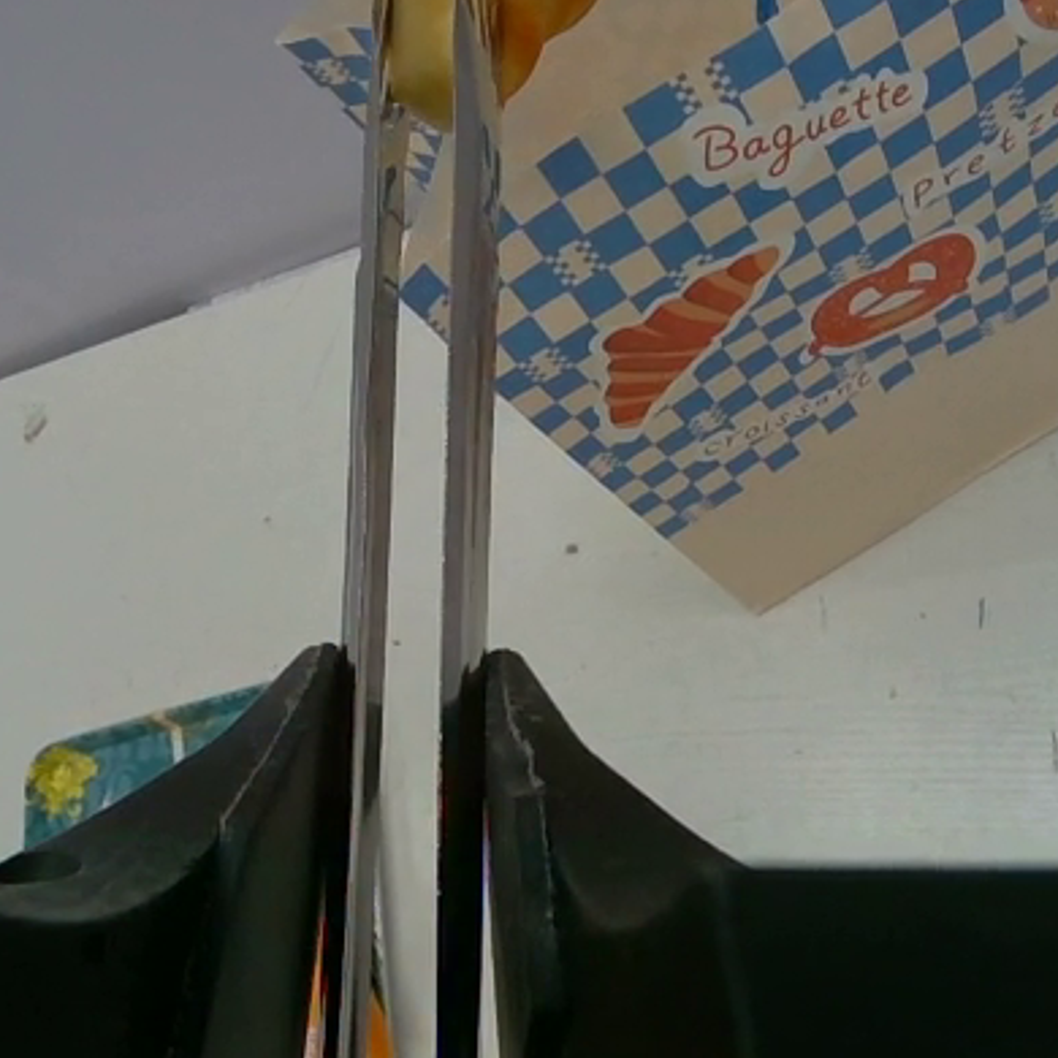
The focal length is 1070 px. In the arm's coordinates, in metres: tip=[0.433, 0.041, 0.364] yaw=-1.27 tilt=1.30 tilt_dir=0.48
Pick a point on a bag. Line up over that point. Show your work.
Bag: pixel (834, 250)
Going straight down, the gripper lands at: (892, 859)
Offset right in the picture ≈ 0.041 m (as if seen from straight overhead; perspective puts the point's pixel left of the landing spot)
Offset up in the picture ≈ 0.146 m
Picture right, in the arm's axes = (cos(yaw), sin(yaw)) = (cos(-1.27), sin(-1.27)) = (0.296, -0.955)
Picture up, in the arm's axes = (-sin(yaw), cos(yaw)) = (0.955, 0.296)
Move = offset right × picture right + offset up × picture up = 0.041 × (0.296, -0.955) + 0.146 × (0.955, 0.296) = (0.152, 0.004) m
Goal = tip + move = (0.433, 0.041) + (0.152, 0.004) = (0.585, 0.045) m
Length of the move = √(0.152² + 0.004²) = 0.152 m
Lined up before moving (within 0.02 m)? 0.152 ≥ 0.02, so no
